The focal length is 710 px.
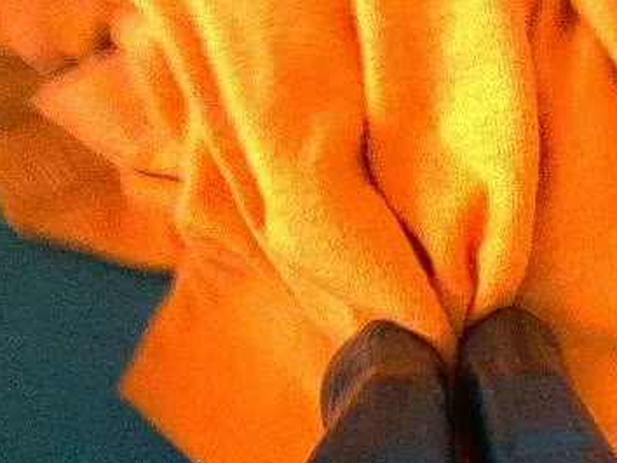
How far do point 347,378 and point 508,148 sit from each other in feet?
0.111

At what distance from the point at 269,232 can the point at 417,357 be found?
0.029 meters

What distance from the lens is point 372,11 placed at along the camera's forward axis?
90mm

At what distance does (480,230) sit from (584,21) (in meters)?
0.031

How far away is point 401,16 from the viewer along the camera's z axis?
9.0 centimetres

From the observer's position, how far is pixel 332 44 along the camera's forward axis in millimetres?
96

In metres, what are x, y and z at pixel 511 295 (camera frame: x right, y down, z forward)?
(0.026, 0.008, 0.088)

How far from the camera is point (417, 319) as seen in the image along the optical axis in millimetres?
84

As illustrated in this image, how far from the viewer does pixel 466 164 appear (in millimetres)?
88

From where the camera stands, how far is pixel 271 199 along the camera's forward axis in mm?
95

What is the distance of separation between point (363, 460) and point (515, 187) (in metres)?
0.040

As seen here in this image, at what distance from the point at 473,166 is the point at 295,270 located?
0.092 ft

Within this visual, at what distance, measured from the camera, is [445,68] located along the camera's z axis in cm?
8.9

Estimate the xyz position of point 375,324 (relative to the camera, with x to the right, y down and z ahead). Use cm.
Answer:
(0.8, 1.1, 8.5)

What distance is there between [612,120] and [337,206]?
3.9 cm

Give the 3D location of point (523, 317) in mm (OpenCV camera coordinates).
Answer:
(27, 11, 85)

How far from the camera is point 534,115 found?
0.085 meters

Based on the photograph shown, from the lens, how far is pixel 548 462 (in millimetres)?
60
